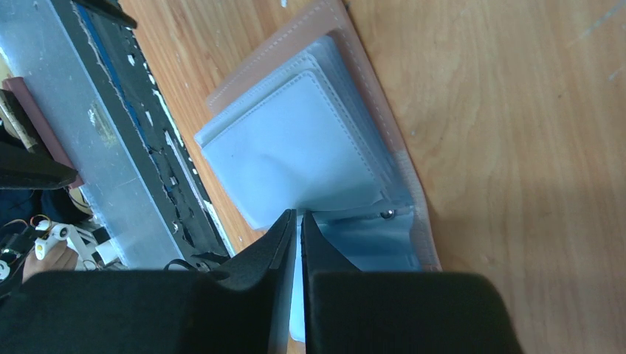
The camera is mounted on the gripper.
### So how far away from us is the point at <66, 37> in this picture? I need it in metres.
About 0.293 m

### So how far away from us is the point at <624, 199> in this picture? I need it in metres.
About 0.077 m

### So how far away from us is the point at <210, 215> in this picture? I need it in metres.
About 0.252 m

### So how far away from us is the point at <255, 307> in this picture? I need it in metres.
About 0.048 m

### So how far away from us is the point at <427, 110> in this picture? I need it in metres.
About 0.100 m

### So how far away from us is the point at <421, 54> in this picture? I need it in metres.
About 0.094 m

